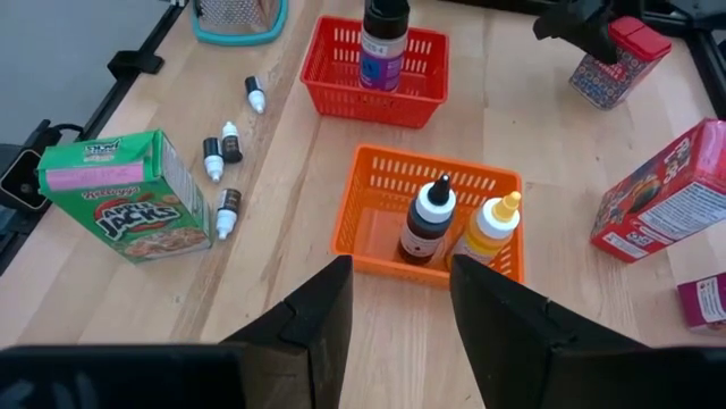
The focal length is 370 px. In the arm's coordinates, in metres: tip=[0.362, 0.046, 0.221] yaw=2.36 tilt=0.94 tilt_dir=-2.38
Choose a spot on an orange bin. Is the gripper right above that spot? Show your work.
Orange bin: at (378, 207)
Going straight down, the gripper lands at: (367, 381)
Offset right in the picture ≈ 0.011 m
Offset up in the picture ≈ 0.158 m
Picture right, in the arm's axes = (cos(yaw), sin(yaw)) = (cos(2.36), sin(2.36)) = (-0.710, 0.704)
Picture up, in the arm's axes = (-sin(yaw), cos(yaw)) = (-0.704, -0.710)
Move = offset right · picture right + offset up · picture up = 0.011 · (-0.710, 0.704) + 0.158 · (-0.704, -0.710) = (-0.119, -0.104) m
Target = tip + move = (0.362, 0.046) + (-0.119, -0.104) = (0.243, -0.058) m
Length of the move = √((-0.119)² + (-0.104)²) = 0.158 m
Lined up (within 0.02 m)? 0.158 ≥ 0.02, so no
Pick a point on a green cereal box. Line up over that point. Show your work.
Green cereal box: at (125, 199)
Going straight down, the gripper lands at: (367, 381)
Offset right in the picture ≈ -0.172 m
Offset up in the picture ≈ 0.097 m
Picture right, in the arm's axes = (cos(yaw), sin(yaw)) = (cos(2.36), sin(2.36)) = (-0.710, 0.704)
Picture up, in the arm's axes = (-sin(yaw), cos(yaw)) = (-0.704, -0.710)
Move = offset right · picture right + offset up · picture up = -0.172 · (-0.710, 0.704) + 0.097 · (-0.704, -0.710) = (0.054, -0.190) m
Target = tip + move = (0.362, 0.046) + (0.054, -0.190) = (0.416, -0.144) m
Length of the move = √(0.054² + (-0.190)²) = 0.198 m
Already lined up (within 0.02 m)? 0.198 ≥ 0.02, so no
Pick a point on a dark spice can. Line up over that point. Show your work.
Dark spice can: at (383, 46)
Going straight down, the gripper lands at: (367, 381)
Offset right in the picture ≈ 0.012 m
Offset up in the picture ≈ 0.290 m
Picture right, in the arm's axes = (cos(yaw), sin(yaw)) = (cos(2.36), sin(2.36)) = (-0.710, 0.704)
Picture up, in the arm's axes = (-sin(yaw), cos(yaw)) = (-0.704, -0.710)
Move = offset right · picture right + offset up · picture up = 0.012 · (-0.710, 0.704) + 0.290 · (-0.704, -0.710) = (-0.213, -0.197) m
Target = tip + move = (0.362, 0.046) + (-0.213, -0.197) = (0.149, -0.151) m
Length of the move = √((-0.213)² + (-0.197)²) = 0.290 m
Already lined up (within 0.02 m)? 0.290 ≥ 0.02, so no
